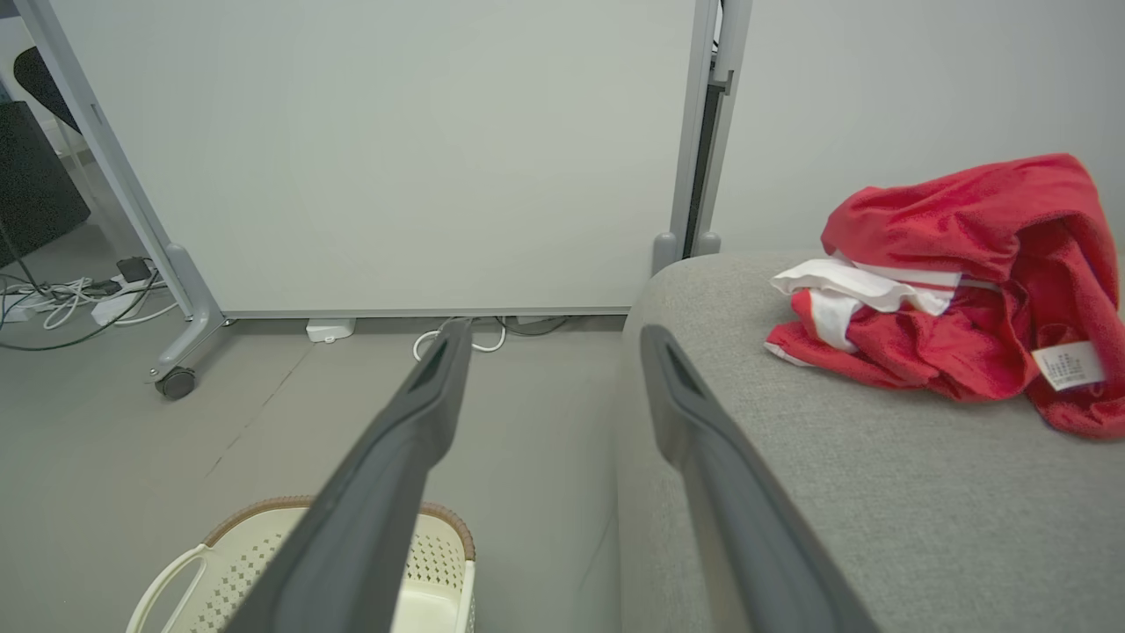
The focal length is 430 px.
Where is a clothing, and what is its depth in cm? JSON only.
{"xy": [986, 240], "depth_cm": 23.8}
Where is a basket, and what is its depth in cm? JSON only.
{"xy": [435, 607], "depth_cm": 49.1}
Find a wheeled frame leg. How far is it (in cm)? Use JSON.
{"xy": [173, 379], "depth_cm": 79.4}
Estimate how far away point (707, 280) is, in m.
0.435
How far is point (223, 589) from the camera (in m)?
0.435
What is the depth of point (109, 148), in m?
0.703
